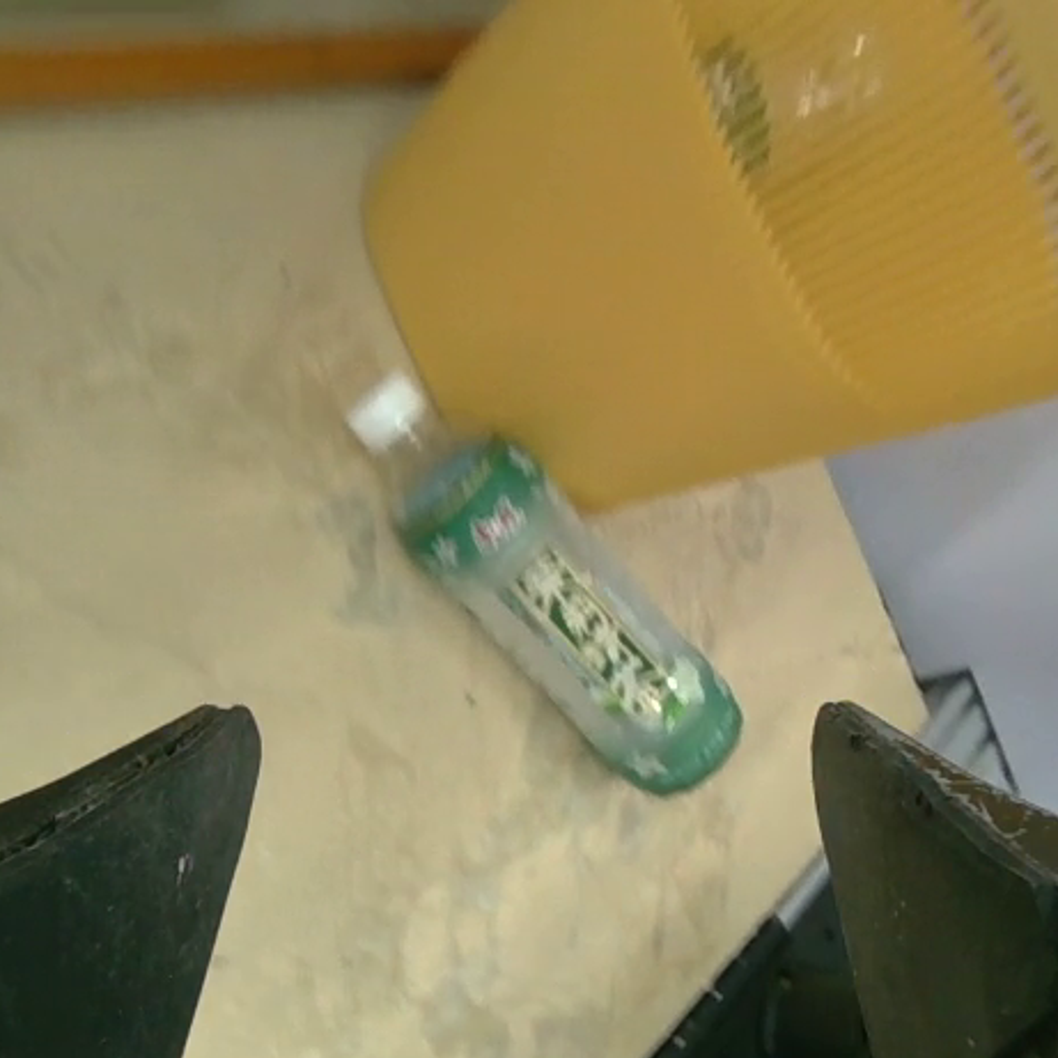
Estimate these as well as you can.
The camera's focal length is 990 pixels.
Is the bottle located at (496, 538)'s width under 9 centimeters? yes
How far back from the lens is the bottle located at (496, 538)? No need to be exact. 39 centimeters
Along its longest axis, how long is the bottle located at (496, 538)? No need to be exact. 22 centimeters
